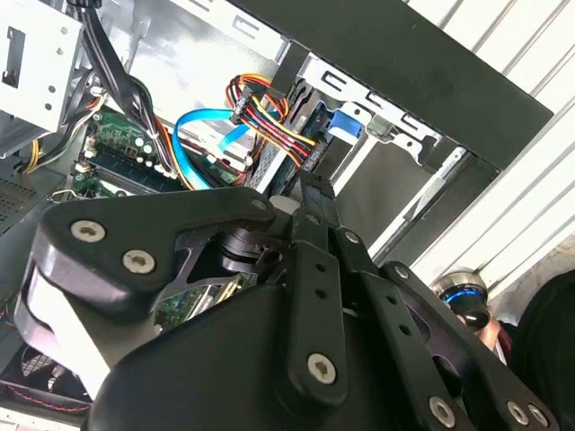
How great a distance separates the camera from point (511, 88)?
0.167 m

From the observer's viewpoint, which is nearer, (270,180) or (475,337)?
(475,337)

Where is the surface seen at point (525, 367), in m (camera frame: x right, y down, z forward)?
(0.426, 0.274, 0.627)

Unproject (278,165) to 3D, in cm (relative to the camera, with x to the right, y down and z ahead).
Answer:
(-0.5, -2.9, 21.6)

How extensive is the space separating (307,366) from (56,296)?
4.8 cm

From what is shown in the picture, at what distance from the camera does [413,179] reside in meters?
0.248

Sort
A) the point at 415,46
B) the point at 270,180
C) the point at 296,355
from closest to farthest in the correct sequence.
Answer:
the point at 296,355 < the point at 415,46 < the point at 270,180

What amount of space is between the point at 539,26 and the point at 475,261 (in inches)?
10.54

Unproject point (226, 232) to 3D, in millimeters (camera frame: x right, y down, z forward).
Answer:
(-17, 5, 106)

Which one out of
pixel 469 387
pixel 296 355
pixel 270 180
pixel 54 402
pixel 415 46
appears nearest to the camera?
pixel 296 355

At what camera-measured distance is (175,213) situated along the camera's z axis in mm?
88

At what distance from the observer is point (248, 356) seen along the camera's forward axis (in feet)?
0.219

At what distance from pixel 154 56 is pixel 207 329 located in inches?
12.44

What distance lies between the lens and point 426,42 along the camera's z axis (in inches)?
6.10

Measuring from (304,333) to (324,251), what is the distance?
0.034 metres

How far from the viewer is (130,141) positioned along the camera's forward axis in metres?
0.342

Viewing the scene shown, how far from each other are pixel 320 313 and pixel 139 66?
324 millimetres

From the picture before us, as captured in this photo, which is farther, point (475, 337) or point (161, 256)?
point (475, 337)

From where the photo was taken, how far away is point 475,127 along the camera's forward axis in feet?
0.578

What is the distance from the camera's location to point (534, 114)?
17.4cm

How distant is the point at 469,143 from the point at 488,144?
0.033 feet

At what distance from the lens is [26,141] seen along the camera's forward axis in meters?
0.224

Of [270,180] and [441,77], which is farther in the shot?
[270,180]
